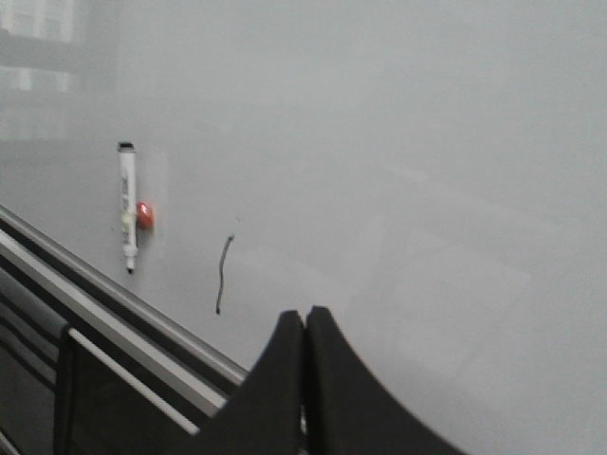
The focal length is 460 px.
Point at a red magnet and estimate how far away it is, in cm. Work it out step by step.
Location: (144, 209)
Endpoints: (145, 203), (145, 229)
Span in the image = 229 - 203 = 26 px
Real span: about 2.7 cm
Distance from the camera = focal length * real span / span in the image = 460 * 2.7 / 26 = 47.8 cm
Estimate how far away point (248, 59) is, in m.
0.376
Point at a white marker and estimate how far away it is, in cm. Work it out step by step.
Location: (125, 147)
Endpoints: (126, 142), (132, 272)
Span in the image = sqrt((132 - 126)^2 + (272 - 142)^2) = 130 px
Real span: about 13.8 cm
Distance from the camera = focal length * real span / span in the image = 460 * 13.8 / 130 = 48.8 cm
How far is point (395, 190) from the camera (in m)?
0.322
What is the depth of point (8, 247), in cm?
65.8
